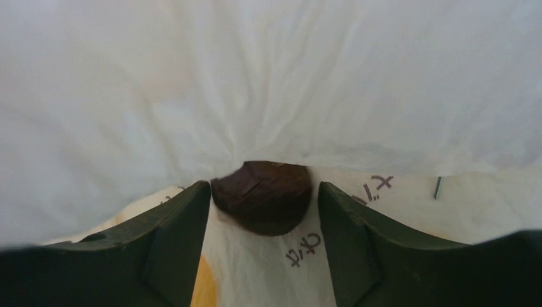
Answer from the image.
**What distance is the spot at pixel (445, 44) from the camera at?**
14.3 cm

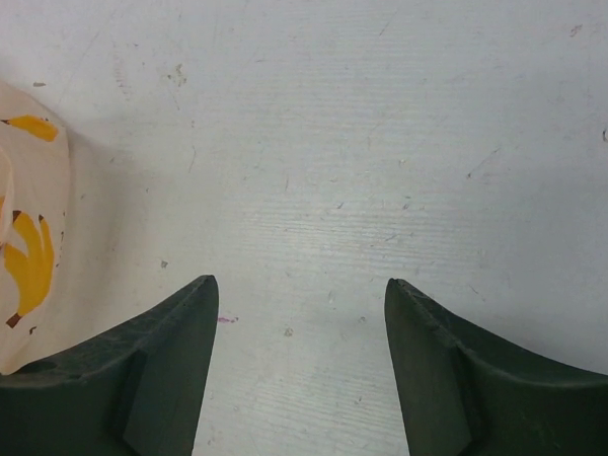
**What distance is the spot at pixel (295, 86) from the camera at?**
27.0 cm

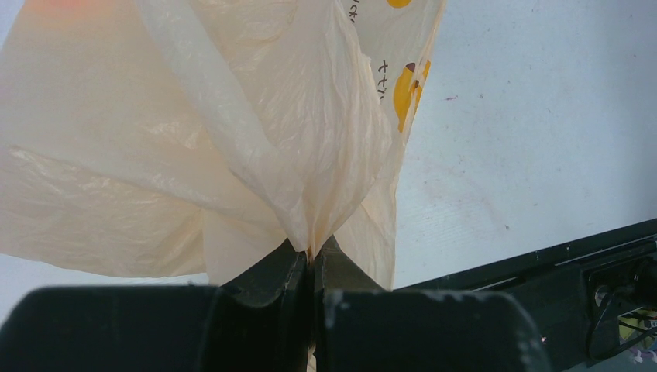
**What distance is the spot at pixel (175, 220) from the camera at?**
27.8 cm

